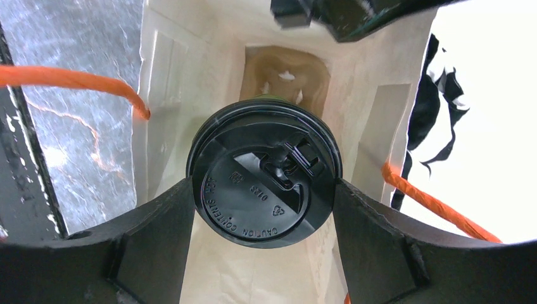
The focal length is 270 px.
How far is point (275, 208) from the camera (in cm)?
14.9
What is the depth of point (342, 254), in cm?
12.5
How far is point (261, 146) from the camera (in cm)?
13.6
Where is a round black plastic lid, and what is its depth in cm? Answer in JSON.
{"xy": [263, 166], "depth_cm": 14.1}
